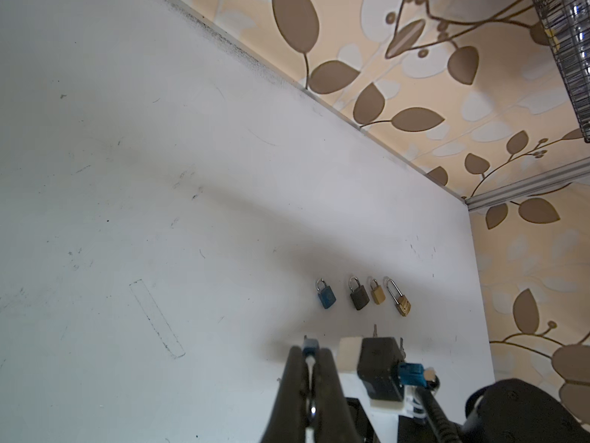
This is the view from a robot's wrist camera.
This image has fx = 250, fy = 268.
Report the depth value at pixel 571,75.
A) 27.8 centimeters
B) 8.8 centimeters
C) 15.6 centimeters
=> A
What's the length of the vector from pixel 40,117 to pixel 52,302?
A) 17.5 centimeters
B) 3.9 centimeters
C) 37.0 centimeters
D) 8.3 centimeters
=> A
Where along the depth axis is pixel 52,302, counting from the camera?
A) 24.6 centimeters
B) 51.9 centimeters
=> A
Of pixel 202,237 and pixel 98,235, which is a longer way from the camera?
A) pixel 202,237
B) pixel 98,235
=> A
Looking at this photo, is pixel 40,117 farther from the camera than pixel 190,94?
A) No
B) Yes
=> A
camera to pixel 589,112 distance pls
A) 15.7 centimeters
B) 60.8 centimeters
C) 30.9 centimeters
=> C
